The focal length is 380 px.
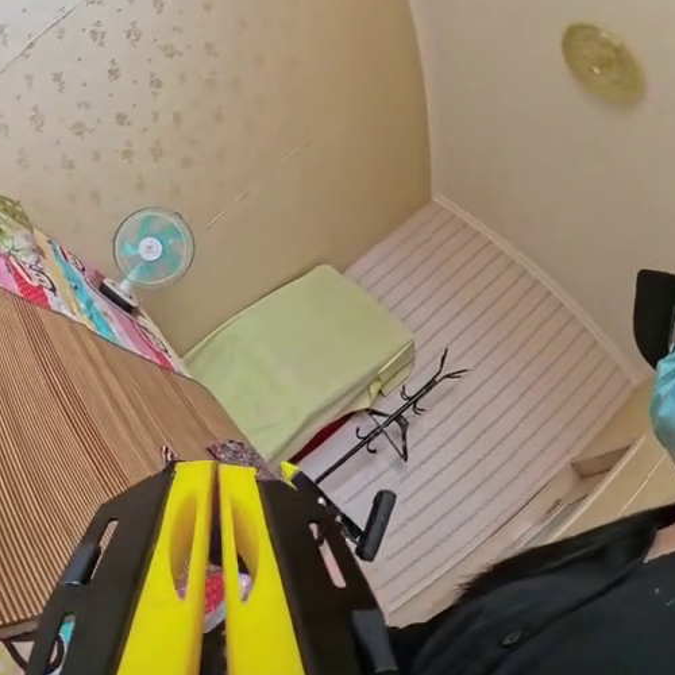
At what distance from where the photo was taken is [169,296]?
7.342 ft

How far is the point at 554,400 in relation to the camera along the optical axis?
280.6 cm

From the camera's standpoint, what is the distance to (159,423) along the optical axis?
3.152ft

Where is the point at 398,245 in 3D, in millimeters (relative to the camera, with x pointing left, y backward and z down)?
(-557, -3498, -824)

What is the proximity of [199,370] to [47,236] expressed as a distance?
1442 millimetres

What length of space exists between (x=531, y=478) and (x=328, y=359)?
1.714 m

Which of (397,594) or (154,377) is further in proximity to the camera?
(397,594)

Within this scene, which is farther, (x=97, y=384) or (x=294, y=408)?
(x=294, y=408)

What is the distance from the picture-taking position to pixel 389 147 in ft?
9.250

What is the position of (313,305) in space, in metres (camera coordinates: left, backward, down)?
(0.165, -2.878, -0.232)

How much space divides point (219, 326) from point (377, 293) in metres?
1.316

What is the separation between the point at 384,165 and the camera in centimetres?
290.4

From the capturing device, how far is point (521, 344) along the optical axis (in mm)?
3008

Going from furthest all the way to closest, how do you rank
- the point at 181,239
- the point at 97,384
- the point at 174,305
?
the point at 174,305 > the point at 181,239 > the point at 97,384

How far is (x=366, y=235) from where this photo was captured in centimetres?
332.6

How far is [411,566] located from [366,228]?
2.626 metres

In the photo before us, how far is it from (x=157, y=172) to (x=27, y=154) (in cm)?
62.8

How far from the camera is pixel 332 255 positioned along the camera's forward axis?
124.97 inches

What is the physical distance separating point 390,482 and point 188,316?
1.814 m

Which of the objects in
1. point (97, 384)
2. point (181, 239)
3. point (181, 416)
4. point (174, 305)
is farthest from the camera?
point (174, 305)

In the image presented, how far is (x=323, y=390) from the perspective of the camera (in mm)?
2542

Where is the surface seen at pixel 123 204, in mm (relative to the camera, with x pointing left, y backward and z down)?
(961, -1675, -717)
